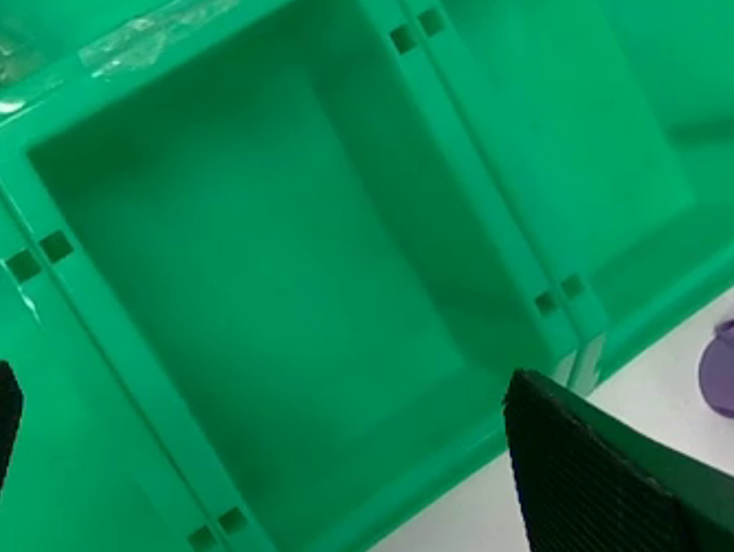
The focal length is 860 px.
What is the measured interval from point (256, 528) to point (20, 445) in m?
0.10

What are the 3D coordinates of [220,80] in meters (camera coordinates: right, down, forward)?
(-0.052, -0.070, 0.304)

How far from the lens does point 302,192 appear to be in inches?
12.46

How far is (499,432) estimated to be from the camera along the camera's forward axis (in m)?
0.30

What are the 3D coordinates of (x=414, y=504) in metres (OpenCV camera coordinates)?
(0.016, 0.078, 0.296)

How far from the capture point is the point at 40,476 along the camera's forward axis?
0.29 meters

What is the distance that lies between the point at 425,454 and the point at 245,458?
0.216ft

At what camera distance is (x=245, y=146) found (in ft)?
1.01

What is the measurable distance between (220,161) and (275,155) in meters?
0.02

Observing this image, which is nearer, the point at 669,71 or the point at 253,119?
the point at 253,119

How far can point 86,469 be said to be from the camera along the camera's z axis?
0.963ft

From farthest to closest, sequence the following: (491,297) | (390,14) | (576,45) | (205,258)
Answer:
(576,45) > (205,258) > (491,297) > (390,14)

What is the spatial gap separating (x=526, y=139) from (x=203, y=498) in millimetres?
188

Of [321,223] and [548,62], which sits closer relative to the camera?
[321,223]

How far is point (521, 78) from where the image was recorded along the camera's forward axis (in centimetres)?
34.2

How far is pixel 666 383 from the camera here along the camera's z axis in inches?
14.56

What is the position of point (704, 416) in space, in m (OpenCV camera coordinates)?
(0.142, 0.060, 0.375)

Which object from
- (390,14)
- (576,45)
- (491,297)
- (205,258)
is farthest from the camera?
(576,45)

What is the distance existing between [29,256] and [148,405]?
50mm

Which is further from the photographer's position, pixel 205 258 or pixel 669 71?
pixel 669 71

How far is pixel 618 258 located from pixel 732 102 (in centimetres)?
7.2

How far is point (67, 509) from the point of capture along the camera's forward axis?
0.958 ft

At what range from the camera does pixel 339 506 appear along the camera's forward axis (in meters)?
0.29
